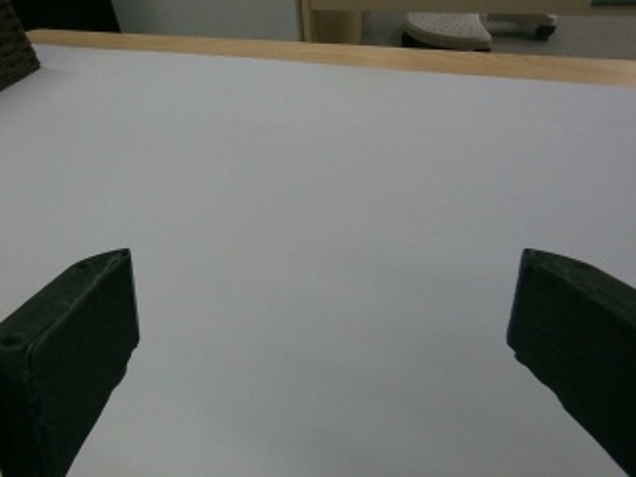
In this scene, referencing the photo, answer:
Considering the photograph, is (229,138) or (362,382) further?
(229,138)

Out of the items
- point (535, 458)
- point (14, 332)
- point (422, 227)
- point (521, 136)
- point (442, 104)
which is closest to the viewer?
point (14, 332)

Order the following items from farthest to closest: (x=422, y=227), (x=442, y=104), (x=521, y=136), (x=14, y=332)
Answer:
(x=442, y=104), (x=521, y=136), (x=422, y=227), (x=14, y=332)

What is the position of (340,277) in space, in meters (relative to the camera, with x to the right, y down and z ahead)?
(0.010, 0.018, 0.208)

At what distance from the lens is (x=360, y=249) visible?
0.721 ft

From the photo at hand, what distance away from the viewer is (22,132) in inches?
13.45

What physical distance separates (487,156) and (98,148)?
0.271 meters

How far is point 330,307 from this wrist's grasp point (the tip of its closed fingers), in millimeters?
86

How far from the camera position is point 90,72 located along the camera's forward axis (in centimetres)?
42.2

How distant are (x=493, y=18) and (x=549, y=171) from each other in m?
1.870

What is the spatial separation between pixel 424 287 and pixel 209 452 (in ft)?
0.374

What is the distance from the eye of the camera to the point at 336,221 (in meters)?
0.235

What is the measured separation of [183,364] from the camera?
0.177m

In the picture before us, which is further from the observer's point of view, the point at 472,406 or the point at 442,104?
the point at 442,104

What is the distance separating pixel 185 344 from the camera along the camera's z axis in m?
0.184

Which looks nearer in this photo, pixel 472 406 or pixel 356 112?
pixel 472 406

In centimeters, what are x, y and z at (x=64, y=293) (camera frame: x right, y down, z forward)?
(-4.4, 0.9, 7.1)

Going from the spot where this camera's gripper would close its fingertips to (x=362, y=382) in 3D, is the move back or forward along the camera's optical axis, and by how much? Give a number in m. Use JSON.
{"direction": "forward", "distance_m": 0.057}

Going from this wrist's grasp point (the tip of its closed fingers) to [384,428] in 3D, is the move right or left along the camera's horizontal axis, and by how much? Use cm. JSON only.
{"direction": "right", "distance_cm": 2.4}

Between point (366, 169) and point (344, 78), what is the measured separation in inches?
5.19

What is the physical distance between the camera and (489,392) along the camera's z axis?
0.165 m

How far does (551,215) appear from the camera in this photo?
231 millimetres

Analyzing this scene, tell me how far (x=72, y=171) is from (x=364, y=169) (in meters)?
0.202

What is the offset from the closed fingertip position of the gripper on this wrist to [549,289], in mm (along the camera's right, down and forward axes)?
(45, 1, -26)

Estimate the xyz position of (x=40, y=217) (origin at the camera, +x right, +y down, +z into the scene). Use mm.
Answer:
(-173, -13, 254)

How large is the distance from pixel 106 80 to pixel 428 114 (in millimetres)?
306

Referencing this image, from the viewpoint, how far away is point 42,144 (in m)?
0.324
